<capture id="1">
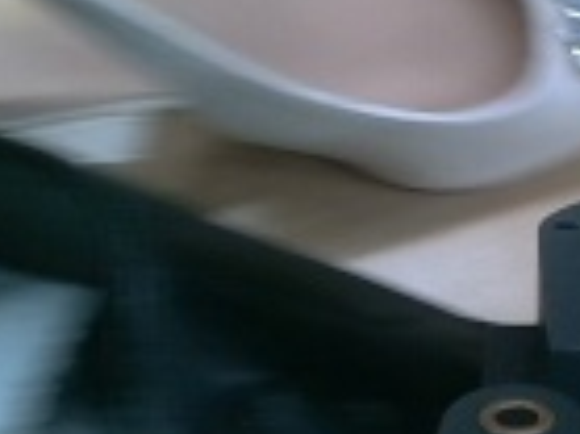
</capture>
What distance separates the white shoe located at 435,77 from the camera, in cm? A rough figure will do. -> 25
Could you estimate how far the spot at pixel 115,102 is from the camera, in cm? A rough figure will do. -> 26
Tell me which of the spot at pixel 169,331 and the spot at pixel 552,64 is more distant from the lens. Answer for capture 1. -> spot at pixel 552,64
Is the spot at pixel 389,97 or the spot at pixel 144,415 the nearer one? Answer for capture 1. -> spot at pixel 144,415
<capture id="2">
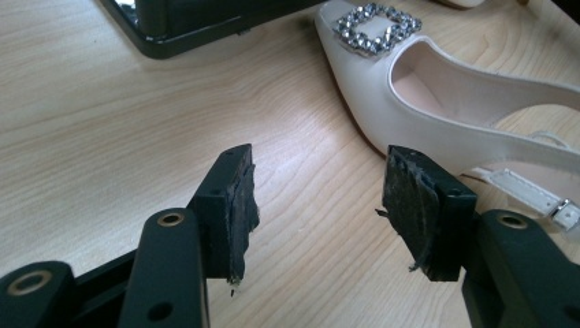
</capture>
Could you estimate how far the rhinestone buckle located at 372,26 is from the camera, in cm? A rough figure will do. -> 19
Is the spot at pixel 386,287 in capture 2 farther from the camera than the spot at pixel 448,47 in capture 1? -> No
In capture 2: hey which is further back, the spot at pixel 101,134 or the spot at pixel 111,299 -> spot at pixel 101,134
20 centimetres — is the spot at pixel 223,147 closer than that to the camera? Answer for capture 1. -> No
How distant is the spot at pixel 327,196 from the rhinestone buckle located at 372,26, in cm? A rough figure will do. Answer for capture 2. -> 11
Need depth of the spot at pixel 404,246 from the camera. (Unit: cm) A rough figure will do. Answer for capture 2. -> 18
